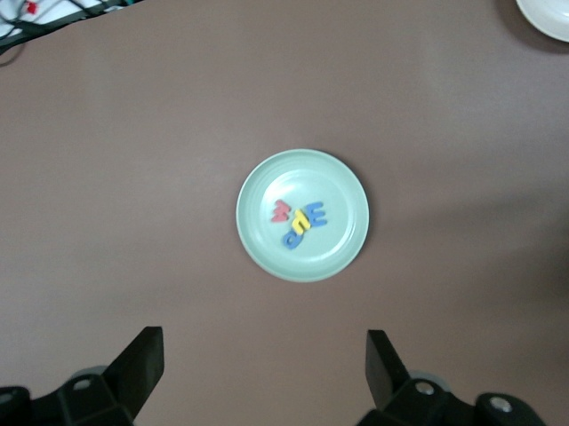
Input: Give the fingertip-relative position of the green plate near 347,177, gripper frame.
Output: Move 97 mm right, 89 mm up and 347 mm forward.
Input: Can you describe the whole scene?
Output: A mint green plate holding a few colourful toy letters sits on a plain brownish surface. Two black gripper fingers reach in from the bottom, part of a white round object shows at the top right, and some dark cables are at the top left.
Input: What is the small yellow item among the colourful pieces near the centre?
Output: It is a small toy letter that looks like an R.
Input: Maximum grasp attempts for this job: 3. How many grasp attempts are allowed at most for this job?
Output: At most 3 grasp attempts are allowed.
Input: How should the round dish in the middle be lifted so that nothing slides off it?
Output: Keep it level and lift slowly.
